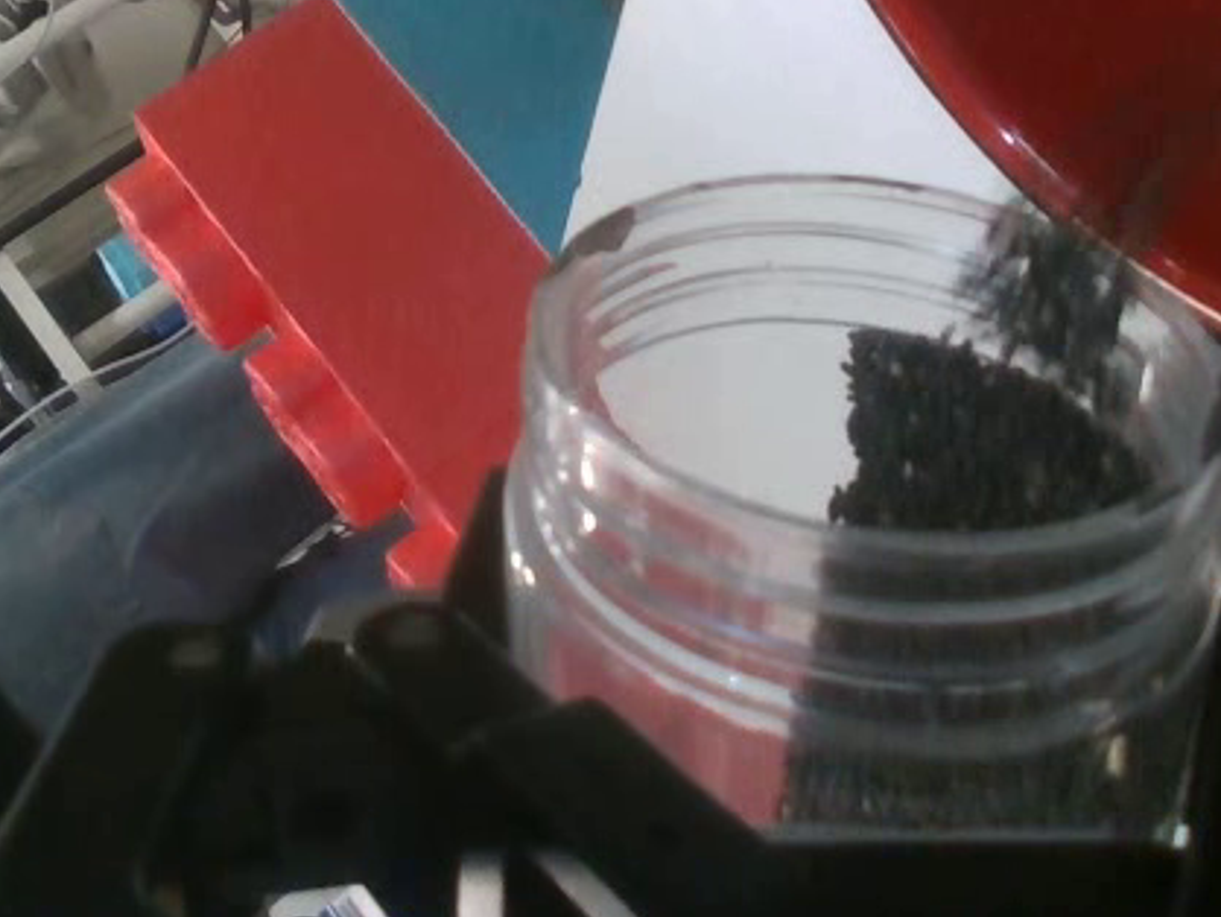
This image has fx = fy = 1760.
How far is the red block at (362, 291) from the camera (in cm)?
104.8
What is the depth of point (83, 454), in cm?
118.8
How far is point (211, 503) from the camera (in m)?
1.172
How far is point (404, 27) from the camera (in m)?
1.098
